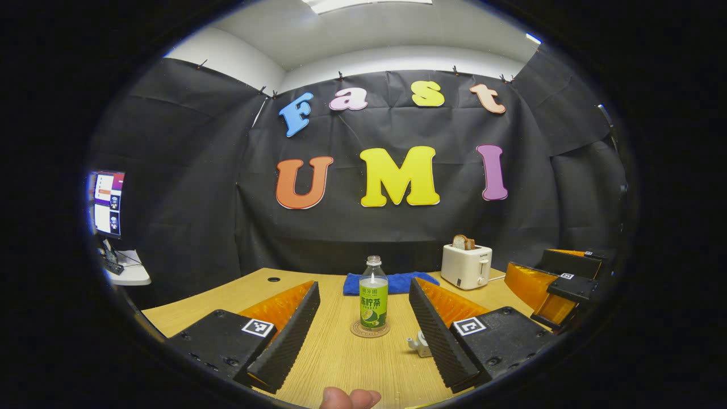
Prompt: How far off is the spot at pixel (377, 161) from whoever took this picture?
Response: 0.787 meters

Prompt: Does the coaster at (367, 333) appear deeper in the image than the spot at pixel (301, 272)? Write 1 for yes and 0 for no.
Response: 0

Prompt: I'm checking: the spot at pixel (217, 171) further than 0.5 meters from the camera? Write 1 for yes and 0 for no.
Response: 1

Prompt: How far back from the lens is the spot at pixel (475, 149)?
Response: 0.708 meters

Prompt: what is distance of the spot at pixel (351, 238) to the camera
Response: 0.744 meters

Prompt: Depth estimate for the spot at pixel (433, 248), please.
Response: 0.712 meters

